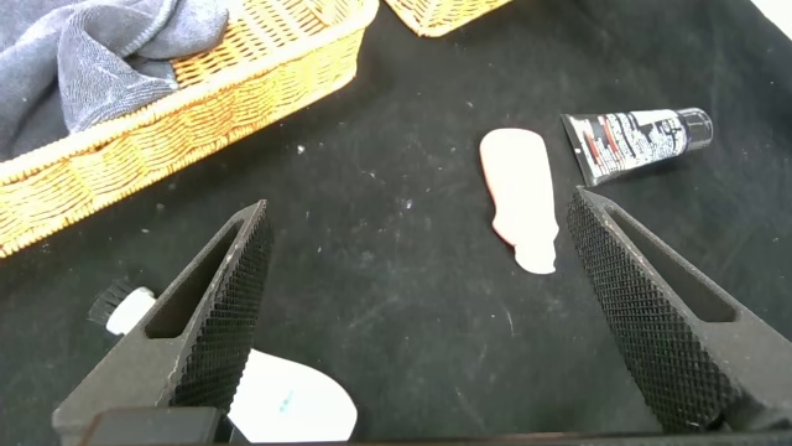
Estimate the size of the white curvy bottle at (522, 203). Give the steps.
Real size ≈ 11.5 cm
Endpoints: (509, 129), (534, 272)
Apparent size = √((534 - 509)² + (272 - 129)²) = 145 px
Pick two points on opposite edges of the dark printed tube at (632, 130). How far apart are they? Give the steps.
Real size ≈ 12.6 cm
Endpoints: (574, 151), (697, 109)
Apparent size = √((697 - 574)² + (151 - 109)²) = 130 px
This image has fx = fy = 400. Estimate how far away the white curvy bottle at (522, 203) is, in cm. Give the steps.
Distance = focal length × real size / apparent size = 400 × 11.5 / 145 = 31.7 cm
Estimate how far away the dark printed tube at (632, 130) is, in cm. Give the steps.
Distance = focal length × real size / apparent size = 400 × 12.6 / 130 = 38.8 cm
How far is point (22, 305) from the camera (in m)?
0.216
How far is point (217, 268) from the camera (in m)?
0.091
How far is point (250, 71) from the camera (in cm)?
23.0
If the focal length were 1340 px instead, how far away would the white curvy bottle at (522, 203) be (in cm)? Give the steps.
Distance = focal length × real size / apparent size = 1340 × 11.5 / 145 = 106.3 cm
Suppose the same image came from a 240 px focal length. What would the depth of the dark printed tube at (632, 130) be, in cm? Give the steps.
Distance = focal length × real size / apparent size = 240 × 12.6 / 130 = 23.3 cm
